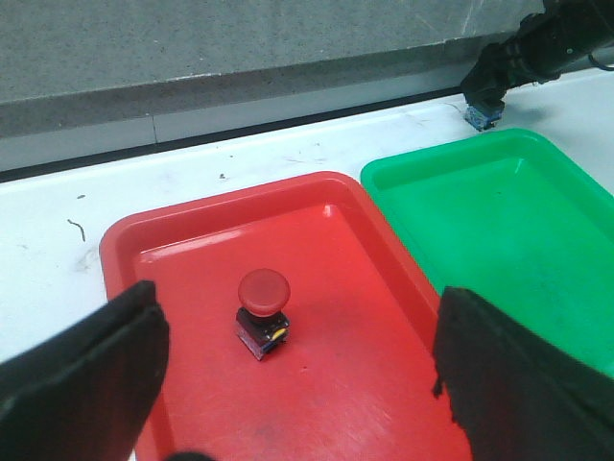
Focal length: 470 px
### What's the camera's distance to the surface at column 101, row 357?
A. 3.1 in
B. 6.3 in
A. 3.1 in

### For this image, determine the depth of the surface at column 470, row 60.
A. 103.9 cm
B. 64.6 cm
B. 64.6 cm

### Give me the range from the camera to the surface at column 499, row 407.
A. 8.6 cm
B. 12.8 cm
A. 8.6 cm

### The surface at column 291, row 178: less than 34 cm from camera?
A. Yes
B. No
B. No

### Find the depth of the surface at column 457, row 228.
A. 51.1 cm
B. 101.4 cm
A. 51.1 cm

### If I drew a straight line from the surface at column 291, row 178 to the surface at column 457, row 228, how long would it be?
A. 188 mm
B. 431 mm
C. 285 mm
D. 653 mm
A. 188 mm

